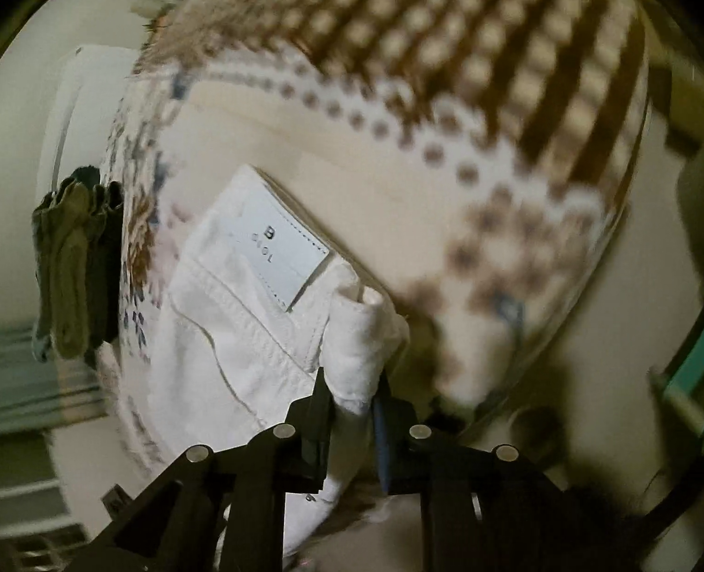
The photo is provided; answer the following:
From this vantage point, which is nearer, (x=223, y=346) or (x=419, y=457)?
(x=419, y=457)

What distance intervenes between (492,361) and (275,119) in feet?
0.65

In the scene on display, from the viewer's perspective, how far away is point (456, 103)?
0.11m

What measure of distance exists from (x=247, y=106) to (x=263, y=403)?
0.732 ft

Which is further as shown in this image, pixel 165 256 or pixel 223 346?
pixel 165 256

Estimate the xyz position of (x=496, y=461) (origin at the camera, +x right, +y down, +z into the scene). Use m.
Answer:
(0.041, 0.048, 0.061)

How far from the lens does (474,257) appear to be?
11.5 cm

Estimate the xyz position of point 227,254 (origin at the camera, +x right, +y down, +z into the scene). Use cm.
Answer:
(-8.5, -2.3, 18.3)

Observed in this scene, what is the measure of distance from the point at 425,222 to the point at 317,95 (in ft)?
0.36

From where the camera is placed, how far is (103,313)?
0.50 meters

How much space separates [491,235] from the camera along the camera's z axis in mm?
110

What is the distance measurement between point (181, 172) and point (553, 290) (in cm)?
33.1

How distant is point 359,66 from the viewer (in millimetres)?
135

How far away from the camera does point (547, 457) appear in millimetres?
98

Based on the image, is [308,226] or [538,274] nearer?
[538,274]

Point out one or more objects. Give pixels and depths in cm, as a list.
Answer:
- label [283,246]: 15.6 cm

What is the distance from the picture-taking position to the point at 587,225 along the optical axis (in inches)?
3.40

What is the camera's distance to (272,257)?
16.1cm
